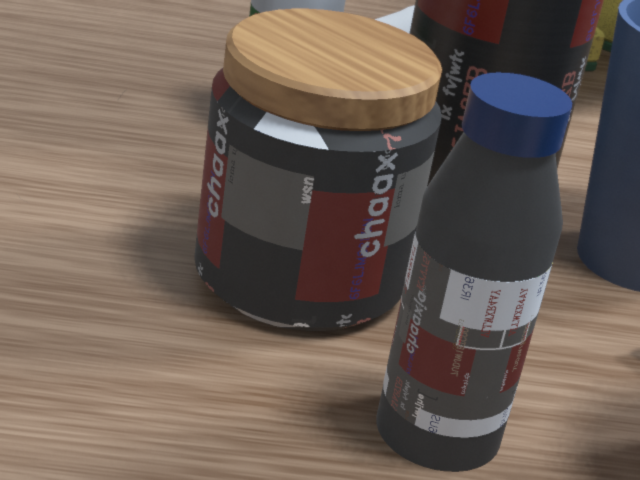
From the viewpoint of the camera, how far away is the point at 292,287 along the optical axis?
1.425 feet

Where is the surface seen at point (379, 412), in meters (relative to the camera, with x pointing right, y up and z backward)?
(0.020, -0.059, -0.407)

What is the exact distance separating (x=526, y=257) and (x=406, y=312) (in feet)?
0.15

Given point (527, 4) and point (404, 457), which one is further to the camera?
point (527, 4)

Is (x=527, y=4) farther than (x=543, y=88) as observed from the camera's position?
Yes

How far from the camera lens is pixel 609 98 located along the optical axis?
48.7 centimetres

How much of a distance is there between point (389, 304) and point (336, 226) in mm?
52

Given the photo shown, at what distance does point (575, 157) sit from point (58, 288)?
29.0 centimetres

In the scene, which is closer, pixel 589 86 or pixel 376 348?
pixel 376 348

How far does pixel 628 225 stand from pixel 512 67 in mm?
82

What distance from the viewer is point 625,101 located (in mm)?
476

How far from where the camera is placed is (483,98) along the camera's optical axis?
1.120 ft

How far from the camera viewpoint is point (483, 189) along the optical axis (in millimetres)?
347

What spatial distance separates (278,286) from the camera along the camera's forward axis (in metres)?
0.43

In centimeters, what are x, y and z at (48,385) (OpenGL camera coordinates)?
(-9.2, -4.9, -40.3)

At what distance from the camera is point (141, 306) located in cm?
45.0

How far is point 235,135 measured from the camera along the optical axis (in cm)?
41.8

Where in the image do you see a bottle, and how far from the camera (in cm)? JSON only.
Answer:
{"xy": [476, 277], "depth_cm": 35.6}
